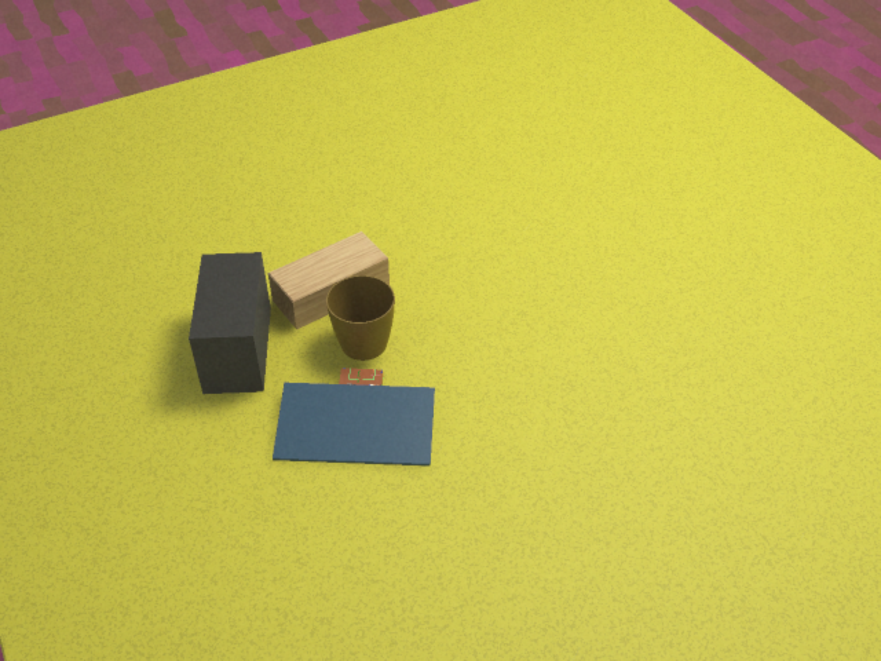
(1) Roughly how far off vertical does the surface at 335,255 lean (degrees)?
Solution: About 90 deg.
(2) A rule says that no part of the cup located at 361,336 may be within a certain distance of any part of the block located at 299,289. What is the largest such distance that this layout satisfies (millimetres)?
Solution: About 25 millimeters.
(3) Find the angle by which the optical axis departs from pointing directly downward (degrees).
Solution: About 44 deg.
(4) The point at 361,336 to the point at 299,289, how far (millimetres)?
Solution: About 100 millimeters.
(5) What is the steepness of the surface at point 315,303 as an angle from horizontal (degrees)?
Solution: About 90 deg.
